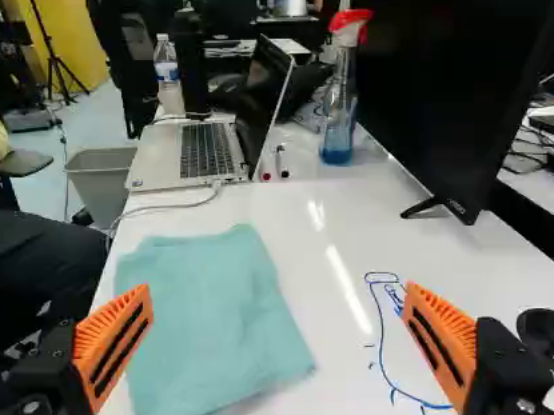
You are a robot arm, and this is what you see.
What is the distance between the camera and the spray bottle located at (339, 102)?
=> I'd estimate 0.618 m.
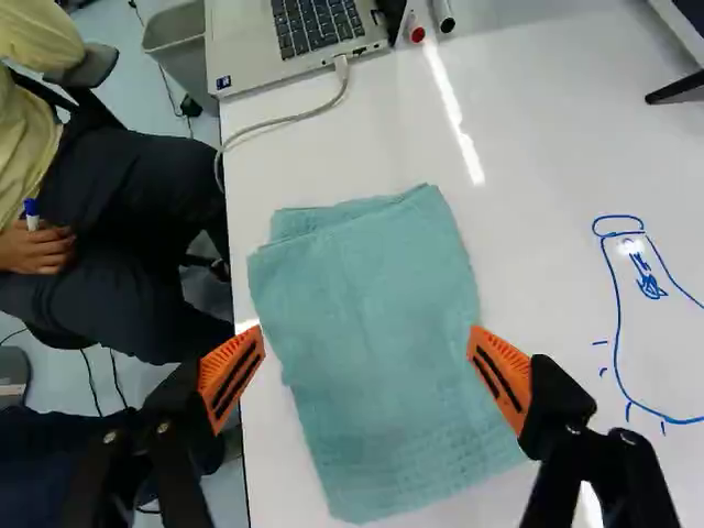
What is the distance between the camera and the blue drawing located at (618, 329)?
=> I'd estimate 0.204 m.
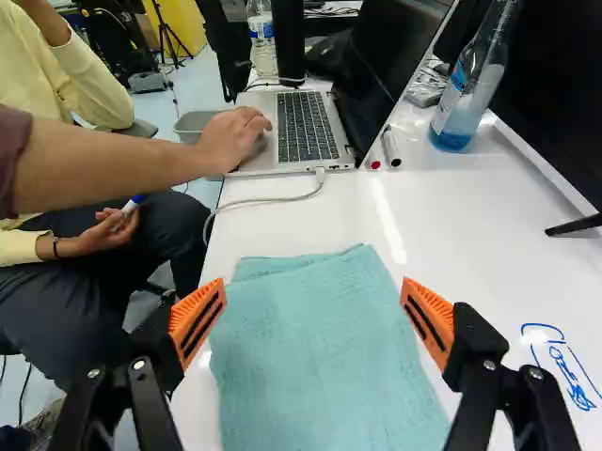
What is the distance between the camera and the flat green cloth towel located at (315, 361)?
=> I'd estimate 0.194 m.
